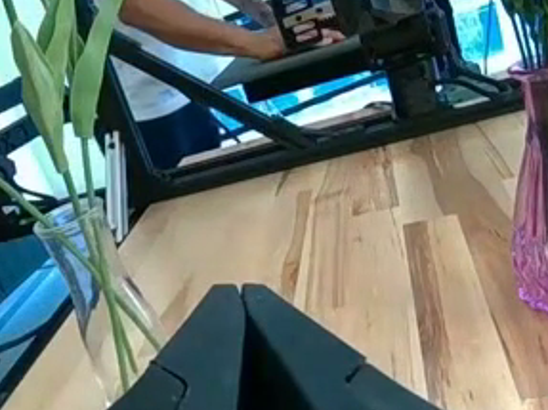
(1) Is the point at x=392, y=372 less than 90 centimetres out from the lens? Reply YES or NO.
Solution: YES
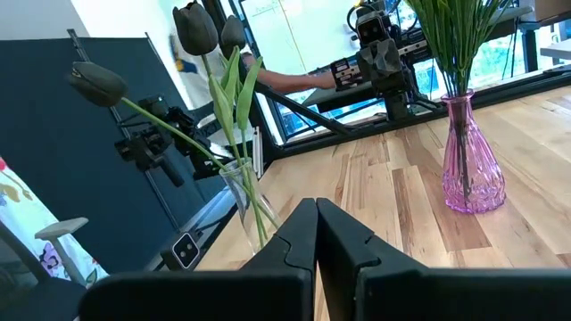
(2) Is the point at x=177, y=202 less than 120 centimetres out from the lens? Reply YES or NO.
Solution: NO
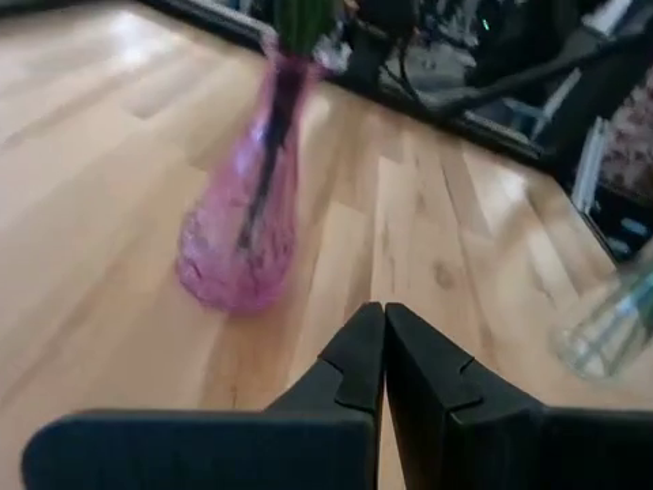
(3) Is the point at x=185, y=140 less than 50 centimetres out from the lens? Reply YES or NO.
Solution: YES
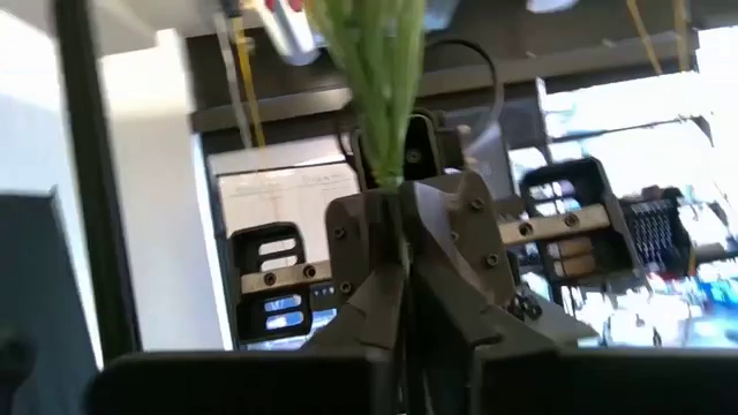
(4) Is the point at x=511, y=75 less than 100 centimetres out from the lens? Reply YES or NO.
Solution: NO
